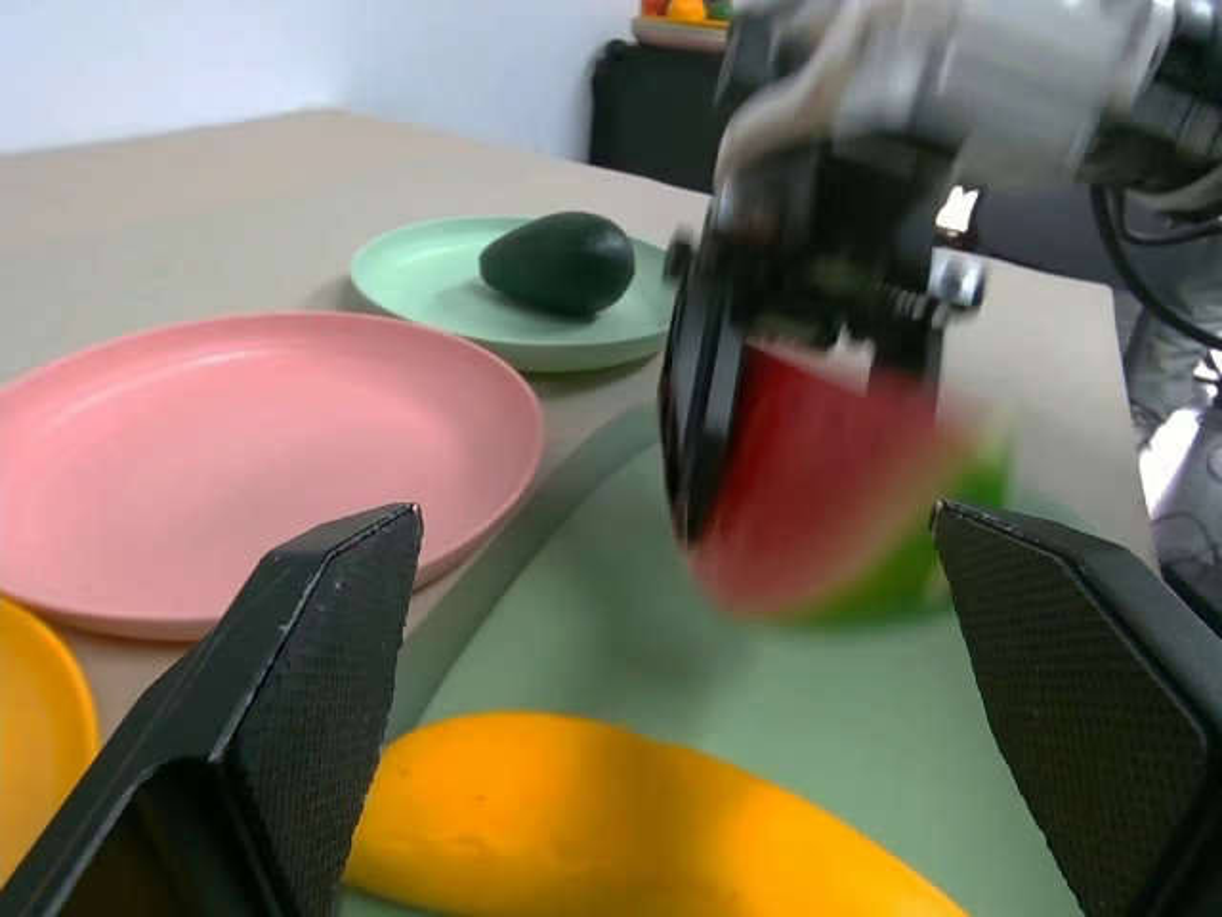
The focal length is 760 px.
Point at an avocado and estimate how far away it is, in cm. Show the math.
Position in the image: (566, 266)
Edges: (480, 265), (634, 265)
Size in pixels = 634 - 480 = 154 px
Actual size: about 8.8 cm
Distance from the camera = focal length * actual size / size in pixels = 760 * 8.8 / 154 = 43.4 cm
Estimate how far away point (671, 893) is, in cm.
13.8
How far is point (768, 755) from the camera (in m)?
0.195
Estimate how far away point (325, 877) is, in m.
0.069
